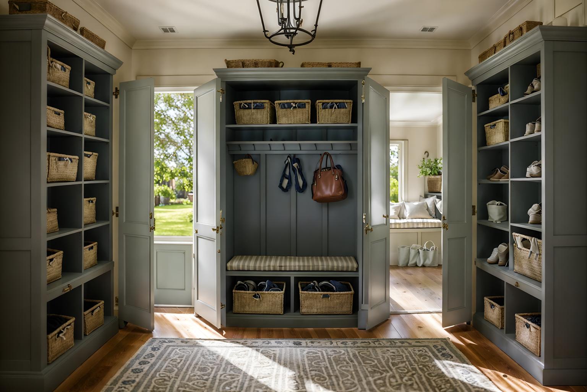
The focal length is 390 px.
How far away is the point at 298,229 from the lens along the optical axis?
418 centimetres

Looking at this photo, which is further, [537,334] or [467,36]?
[467,36]

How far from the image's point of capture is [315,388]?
2594 mm

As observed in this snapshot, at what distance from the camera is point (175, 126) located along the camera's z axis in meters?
4.62

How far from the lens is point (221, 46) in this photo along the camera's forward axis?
4145mm

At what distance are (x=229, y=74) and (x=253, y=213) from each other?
1419 mm

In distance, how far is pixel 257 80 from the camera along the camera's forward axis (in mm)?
3672

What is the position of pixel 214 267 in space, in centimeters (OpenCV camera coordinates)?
(-73, 66, 365)

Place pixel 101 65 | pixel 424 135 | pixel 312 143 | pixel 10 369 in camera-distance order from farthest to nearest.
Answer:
pixel 424 135 > pixel 312 143 > pixel 101 65 > pixel 10 369

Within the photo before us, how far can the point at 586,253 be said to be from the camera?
8.71ft

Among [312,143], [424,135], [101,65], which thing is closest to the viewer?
[101,65]

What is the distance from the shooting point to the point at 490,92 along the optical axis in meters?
3.71

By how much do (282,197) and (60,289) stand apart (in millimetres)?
2166

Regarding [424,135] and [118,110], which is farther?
[424,135]

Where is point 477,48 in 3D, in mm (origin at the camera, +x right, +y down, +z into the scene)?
(1892, -1512, 4039)

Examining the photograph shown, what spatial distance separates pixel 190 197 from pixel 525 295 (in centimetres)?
359

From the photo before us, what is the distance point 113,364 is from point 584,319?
3373 mm

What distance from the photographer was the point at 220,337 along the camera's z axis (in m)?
3.48

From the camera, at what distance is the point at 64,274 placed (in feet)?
9.96

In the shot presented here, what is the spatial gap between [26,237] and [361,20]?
127 inches

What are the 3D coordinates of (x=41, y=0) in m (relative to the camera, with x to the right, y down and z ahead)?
(-1.64, -1.27, 2.56)

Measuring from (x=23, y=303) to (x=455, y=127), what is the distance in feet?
12.0

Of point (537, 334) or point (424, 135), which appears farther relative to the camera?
point (424, 135)
